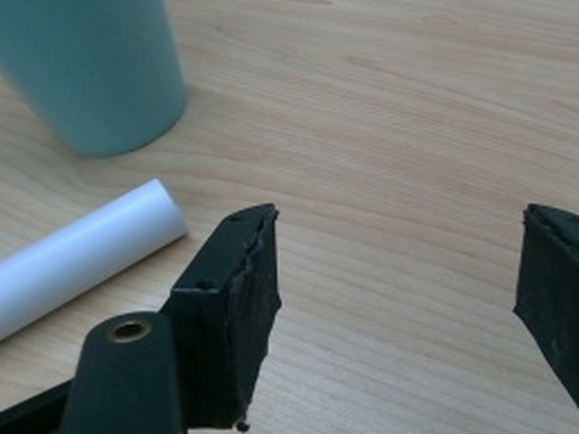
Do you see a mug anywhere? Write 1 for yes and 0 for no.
1
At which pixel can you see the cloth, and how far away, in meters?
I don't see the cloth anywhere in the frame.
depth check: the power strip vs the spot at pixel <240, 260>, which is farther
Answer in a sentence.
The camera can't see the power strip from here.
